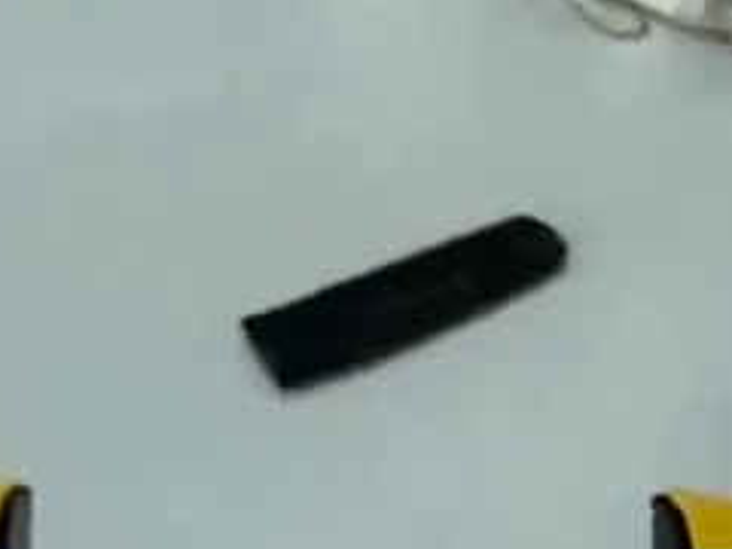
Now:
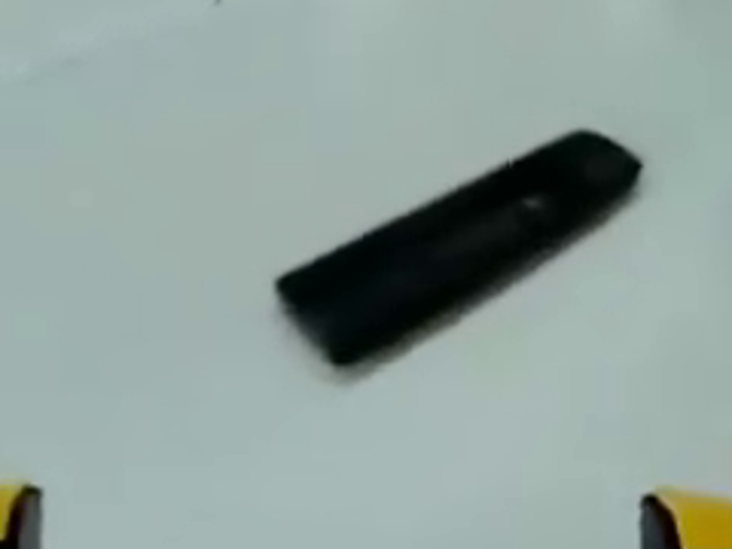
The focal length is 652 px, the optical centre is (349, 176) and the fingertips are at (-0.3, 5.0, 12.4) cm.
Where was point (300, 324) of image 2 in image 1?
[260, 361]
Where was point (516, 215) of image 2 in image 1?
[446, 288]
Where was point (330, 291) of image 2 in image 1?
[281, 333]
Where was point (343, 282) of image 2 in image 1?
[295, 325]
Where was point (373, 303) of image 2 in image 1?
[321, 346]
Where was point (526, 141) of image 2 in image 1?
[479, 221]
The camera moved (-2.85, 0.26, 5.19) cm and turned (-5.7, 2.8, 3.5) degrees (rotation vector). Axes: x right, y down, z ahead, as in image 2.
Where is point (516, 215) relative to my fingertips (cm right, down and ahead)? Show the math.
In image 1: (446, 288)
Lens distortion: small
Without the rotation = (446, 288) rotated by (5.7, -2.8, -3.5) degrees = (417, 217)
Parallax in x = 417 - 516 = -99 px
Pixels from centre = 417 - 349 = 68 px
Depth = (focal length * move right - pixels from centre * move ahead) / parallax = (652 * (-2.85) - 68 * 5.19) / (-99) = (-1858.2 - 352.92) / (-99) = -2211.12 / (-99) = 22.3 cm
Right of the camera: about 5.9 cm
Down from the camera: about 1.3 cm
From the fingertips = (right, down, depth) - fingertips = (5.9, 1.3, 22.3) - (-0.3, 5.0, 12.4) = (6.2, -3.7, 9.9) cm
Would closing now pinch that exact spot? no
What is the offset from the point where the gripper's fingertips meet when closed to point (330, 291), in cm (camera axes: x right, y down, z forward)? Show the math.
In image 1: (281, 333)
Lens distortion: small
Without the rotation = (281, 333) rotated by (5.7, -2.8, -3.5) degrees = (258, 271)
Parallax in x = 258 - 330 = -72 px
Pixels from centre = 258 - 349 = -91 px
Depth = (focal length * move right - pixels from centre * move ahead) / parallax = (652 * (-2.85) - (-91) * 5.19) / (-72) = (-1858.2 - (-472.29)) / (-72) = -1385.91 / (-72) = 19.2 cm
Right of the camera = (x - centre x) * depth / focal length = (330 - 349) * 19.2 / 652 = -0.6 cm
Down from the camera = (y - centre y) * depth / focal length = (291 - 176) * 19.2 / 652 = 3.4 cm
From the fingertips = (right, down, depth) - fingertips = (-0.6, 3.4, 19.2) - (-0.3, 5.0, 12.4) = (-0.3, -1.6, 6.8) cm
Would closing now pinch that exact spot? no
